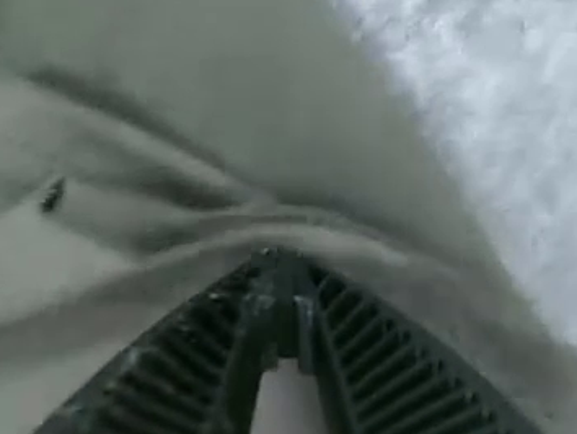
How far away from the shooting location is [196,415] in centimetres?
9.7

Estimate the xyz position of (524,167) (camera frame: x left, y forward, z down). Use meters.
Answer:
(-0.048, 0.148, -0.010)

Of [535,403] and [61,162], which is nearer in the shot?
[61,162]

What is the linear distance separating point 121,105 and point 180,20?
0.019m

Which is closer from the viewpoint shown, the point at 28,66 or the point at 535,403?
the point at 28,66

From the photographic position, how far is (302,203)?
144mm

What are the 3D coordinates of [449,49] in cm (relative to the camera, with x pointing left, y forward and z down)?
(-3.1, 13.8, -3.2)

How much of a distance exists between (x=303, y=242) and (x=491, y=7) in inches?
2.24

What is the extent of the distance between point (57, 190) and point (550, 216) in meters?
0.097

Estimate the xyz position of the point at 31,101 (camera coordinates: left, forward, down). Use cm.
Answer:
(4.4, 13.1, -2.0)

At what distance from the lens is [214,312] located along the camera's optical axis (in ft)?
0.378

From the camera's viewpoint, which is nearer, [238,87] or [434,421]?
[434,421]

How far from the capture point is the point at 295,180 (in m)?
0.142

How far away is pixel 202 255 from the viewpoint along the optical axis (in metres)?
0.141

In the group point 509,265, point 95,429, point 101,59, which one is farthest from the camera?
point 509,265

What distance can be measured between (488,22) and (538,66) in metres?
0.014

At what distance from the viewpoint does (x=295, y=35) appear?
13.4cm

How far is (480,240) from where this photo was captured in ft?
0.496

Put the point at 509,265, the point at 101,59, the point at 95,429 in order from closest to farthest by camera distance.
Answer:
the point at 95,429, the point at 101,59, the point at 509,265

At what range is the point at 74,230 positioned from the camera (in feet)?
0.453

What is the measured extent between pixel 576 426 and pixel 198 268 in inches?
3.80

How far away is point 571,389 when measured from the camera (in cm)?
16.7
